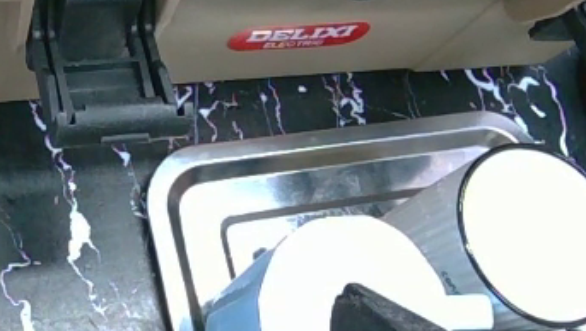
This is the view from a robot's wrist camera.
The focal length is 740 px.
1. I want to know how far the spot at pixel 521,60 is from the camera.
51.5 cm
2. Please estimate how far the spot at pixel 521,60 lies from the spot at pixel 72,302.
32.3 cm
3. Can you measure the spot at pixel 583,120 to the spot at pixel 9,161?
37.9 cm
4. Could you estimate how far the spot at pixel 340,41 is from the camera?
41.9 cm
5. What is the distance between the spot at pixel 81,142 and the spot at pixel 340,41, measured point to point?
20.5 cm
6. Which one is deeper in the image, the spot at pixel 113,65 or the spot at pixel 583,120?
the spot at pixel 583,120
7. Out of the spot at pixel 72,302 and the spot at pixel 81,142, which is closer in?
the spot at pixel 81,142
